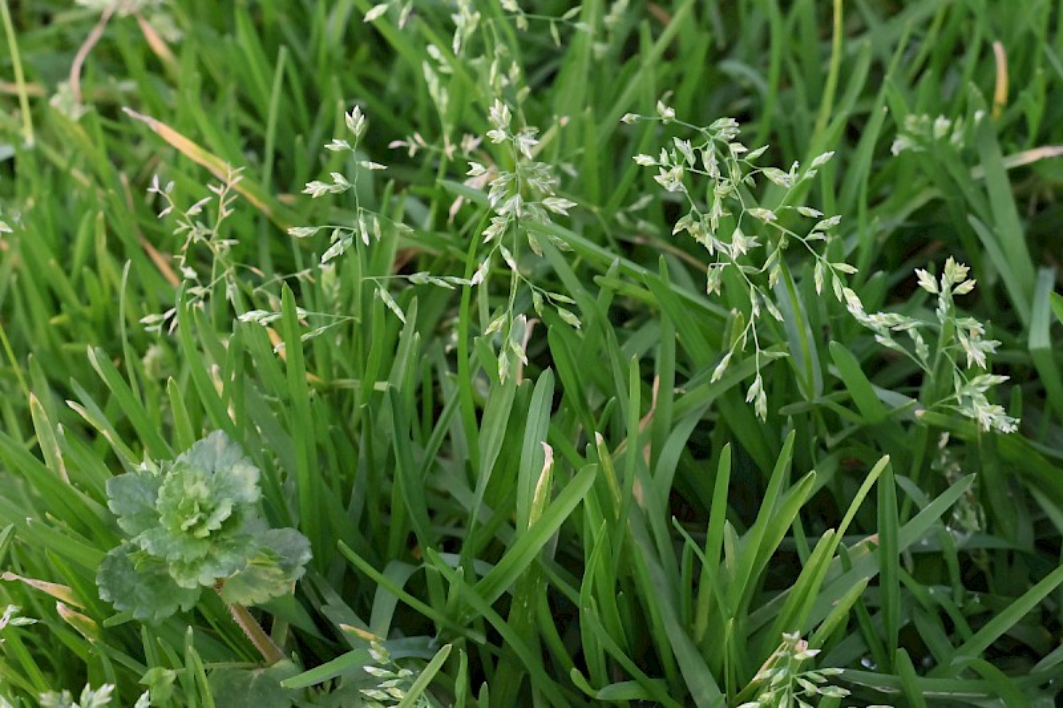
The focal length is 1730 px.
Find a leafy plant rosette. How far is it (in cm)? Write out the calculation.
Position in the image: (197, 534)
Edges: (104, 558), (298, 531)
Span in the image = sqrt((298 - 104)**2 + (558 - 531)**2) = 196 px
Actual span ~ 3.5 cm
Depth = focal length * actual span / span in the image = 1730 * 3.5 / 196 = 30.9 cm
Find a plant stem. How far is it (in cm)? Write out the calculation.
Position in the image: (254, 632)
Edges: (218, 587), (278, 660)
Span in the image = sqrt((278 - 218)**2 + (660 - 587)**2) = 94 px
Actual span ~ 1.8 cm
Depth = focal length * actual span / span in the image = 1730 * 1.8 / 94 = 33.1 cm
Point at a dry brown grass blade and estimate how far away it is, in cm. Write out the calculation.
Position in the image: (217, 169)
Edges: (125, 108), (292, 225)
Span in the image = sqrt((292 - 125)**2 + (225 - 108)**2) = 204 px
Actual span ~ 4.9 cm
Depth = focal length * actual span / span in the image = 1730 * 4.9 / 204 = 41.6 cm
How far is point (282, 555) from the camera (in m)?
0.319
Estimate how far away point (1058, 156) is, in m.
0.415
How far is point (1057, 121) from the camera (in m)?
0.432
